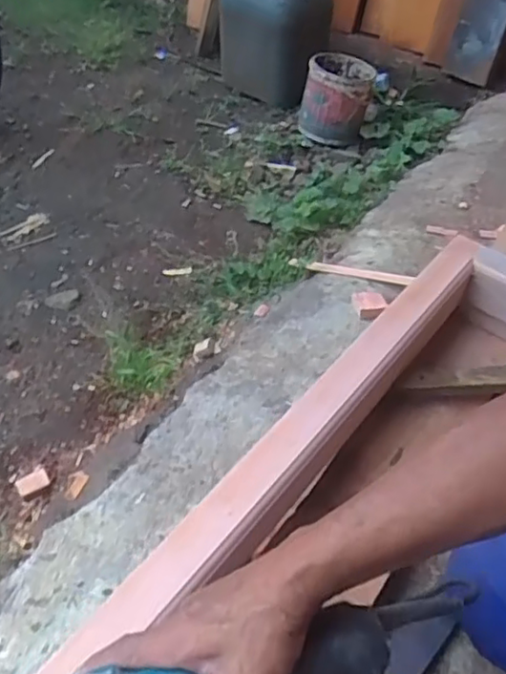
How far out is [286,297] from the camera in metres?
1.129

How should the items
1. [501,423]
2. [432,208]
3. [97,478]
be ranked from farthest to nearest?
[432,208] > [97,478] > [501,423]

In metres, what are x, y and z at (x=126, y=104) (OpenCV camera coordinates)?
(-0.353, -0.650, 1.719)

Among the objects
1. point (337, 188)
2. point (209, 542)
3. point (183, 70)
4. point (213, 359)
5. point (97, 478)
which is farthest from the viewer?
point (183, 70)

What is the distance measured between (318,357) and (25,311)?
54.2cm

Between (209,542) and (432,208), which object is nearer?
(209,542)

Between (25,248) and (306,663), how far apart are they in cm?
104.8

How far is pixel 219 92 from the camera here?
182.0cm

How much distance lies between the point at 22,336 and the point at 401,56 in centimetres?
145.8

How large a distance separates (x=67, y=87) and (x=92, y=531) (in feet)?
4.575

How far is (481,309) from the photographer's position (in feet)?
2.935

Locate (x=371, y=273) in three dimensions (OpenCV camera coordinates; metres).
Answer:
(0.211, -0.113, 1.097)

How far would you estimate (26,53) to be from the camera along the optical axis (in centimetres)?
195.0

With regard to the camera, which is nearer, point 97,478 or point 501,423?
point 501,423

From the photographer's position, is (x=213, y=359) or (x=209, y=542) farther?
(x=213, y=359)

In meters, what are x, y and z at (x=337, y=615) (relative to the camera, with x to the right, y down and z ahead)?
(0.058, 0.187, 0.445)

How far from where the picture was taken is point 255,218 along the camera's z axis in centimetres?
134.3

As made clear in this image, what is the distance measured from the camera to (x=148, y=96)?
5.769 feet

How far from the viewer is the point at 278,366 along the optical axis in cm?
97.4

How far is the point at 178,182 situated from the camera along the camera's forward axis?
1454 mm

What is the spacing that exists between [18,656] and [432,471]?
51.4 cm

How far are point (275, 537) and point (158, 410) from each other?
341mm

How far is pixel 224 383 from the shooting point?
0.986 m
